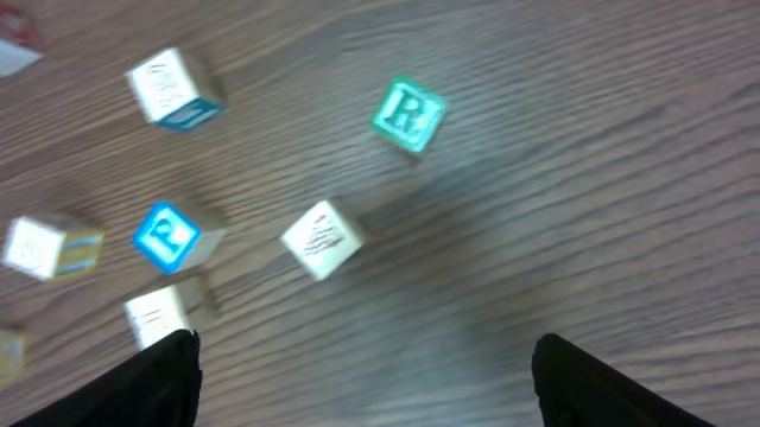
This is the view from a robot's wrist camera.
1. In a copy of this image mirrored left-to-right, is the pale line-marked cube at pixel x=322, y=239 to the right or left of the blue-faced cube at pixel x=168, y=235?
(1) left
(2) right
1
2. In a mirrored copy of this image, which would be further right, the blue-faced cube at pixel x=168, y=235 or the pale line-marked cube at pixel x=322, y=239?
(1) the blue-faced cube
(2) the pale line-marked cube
1
